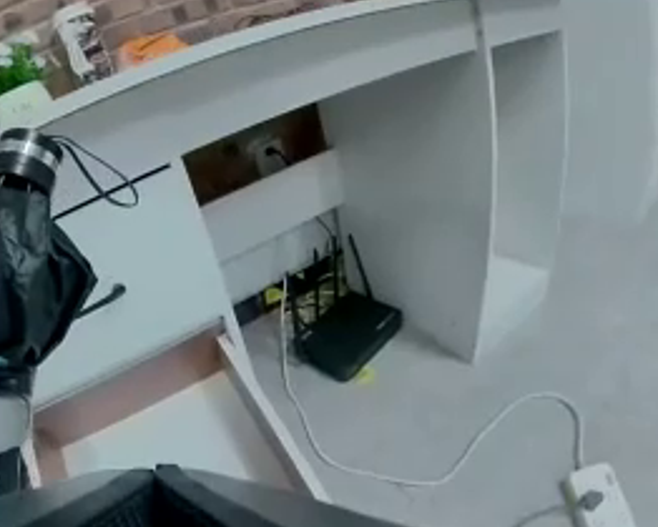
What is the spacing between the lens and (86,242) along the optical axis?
290 millimetres

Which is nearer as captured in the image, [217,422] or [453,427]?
[217,422]

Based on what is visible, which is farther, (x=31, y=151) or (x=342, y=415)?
(x=342, y=415)

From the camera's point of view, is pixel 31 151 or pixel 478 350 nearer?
pixel 31 151

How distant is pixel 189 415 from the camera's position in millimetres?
479

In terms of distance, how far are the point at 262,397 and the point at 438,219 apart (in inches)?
21.33

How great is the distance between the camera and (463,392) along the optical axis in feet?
2.78

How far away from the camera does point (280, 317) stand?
1.09m

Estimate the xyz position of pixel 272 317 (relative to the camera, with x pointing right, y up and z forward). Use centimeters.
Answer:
(-15.5, -15.4, 109.3)

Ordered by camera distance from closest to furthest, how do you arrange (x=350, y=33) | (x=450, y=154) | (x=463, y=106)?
1. (x=350, y=33)
2. (x=463, y=106)
3. (x=450, y=154)

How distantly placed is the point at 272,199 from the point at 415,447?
0.60 meters

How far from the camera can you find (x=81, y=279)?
0.525ft

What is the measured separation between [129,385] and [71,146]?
0.31 m

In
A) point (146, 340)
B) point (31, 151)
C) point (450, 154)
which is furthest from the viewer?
point (450, 154)

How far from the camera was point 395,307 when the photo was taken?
1.04 metres

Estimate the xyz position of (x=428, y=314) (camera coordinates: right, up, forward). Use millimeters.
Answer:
(235, -118, 955)

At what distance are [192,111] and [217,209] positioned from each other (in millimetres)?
496

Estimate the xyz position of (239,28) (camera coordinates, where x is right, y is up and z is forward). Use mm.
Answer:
(-173, 573, 844)

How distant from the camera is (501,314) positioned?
100.2 cm

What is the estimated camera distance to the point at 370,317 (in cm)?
101.2

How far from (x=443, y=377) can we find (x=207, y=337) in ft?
2.02

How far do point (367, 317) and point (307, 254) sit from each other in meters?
0.24

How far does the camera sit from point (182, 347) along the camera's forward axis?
1.414ft
